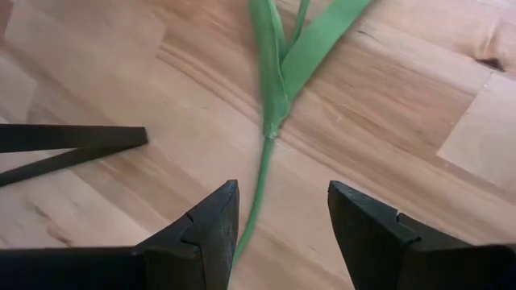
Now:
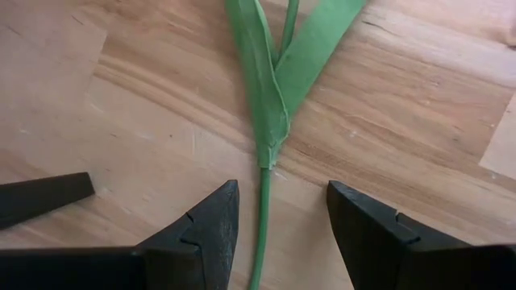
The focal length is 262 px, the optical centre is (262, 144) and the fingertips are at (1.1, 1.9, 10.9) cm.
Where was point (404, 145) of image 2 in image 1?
[378, 132]
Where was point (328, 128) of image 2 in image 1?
[320, 113]
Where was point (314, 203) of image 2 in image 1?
[305, 169]
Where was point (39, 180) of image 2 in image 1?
[109, 127]
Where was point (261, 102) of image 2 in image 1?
[269, 88]
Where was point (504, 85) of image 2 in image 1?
[466, 92]
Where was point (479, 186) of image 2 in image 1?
[434, 171]
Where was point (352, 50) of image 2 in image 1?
[346, 53]
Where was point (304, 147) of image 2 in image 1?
[300, 126]
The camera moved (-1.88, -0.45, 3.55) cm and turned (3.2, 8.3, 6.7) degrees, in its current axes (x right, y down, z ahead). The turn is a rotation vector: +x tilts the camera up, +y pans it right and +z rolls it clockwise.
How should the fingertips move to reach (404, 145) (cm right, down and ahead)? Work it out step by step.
Match in image 1: (378, 132)
Lens distortion: small
Corrected for the turn = (378, 132) rotated by (-3.2, -8.3, -6.7) degrees = (334, 136)
Disparity in x = 334 − 404 = -70 px
Pixels from centre = 334 − 262 = 72 px
Depth = (focal length × move right − pixels from centre × move ahead) / disparity = (262 × (-1.88) − 72 × 3.55) / (-70) = (-492.56 − 255.6) / (-70) = -748.16 / (-70) = 10.7 cm
Right of the camera = (x − centre x) × depth / focal length = (404 − 262) × 10.7 / 262 = 5.8 cm
Down from the camera = (y − centre y) × depth / focal length = (145 − 144) × 10.7 / 262 = 0.0 cm
Offset = (right, down, depth) − fingertips = (5.8, 0.0, 10.7) − (1.1, 1.9, 10.9) = (4.7, -1.9, -0.2) cm
Would closing now pinch that exact spot? maybe
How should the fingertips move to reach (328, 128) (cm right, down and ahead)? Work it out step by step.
Match in image 1: (320, 113)
Lens distortion: small
Corrected for the turn = (320, 113) rotated by (-3.2, -8.3, -6.7) degrees = (278, 124)
Disparity in x = 278 − 328 = -50 px
Pixels from centre = 278 − 262 = 16 px
Depth = (focal length × move right − pixels from centre × move ahead) / disparity = (262 × (-1.88) − 16 × 3.55) / (-50) = (-492.56 − 56.8) / (-50) = -549.36 / (-50) = 11.0 cm
Right of the camera = (x − centre x) × depth / focal length = (328 − 262) × 11.0 / 262 = 2.8 cm
Down from the camera = (y − centre y) × depth / focal length = (128 − 144) × 11.0 / 262 = -0.7 cm
Offset = (right, down, depth) − fingertips = (2.8, -0.7, 11.0) − (1.1, 1.9, 10.9) = (1.7, -2.6, 0.1) cm
Would closing now pinch that exact spot? no
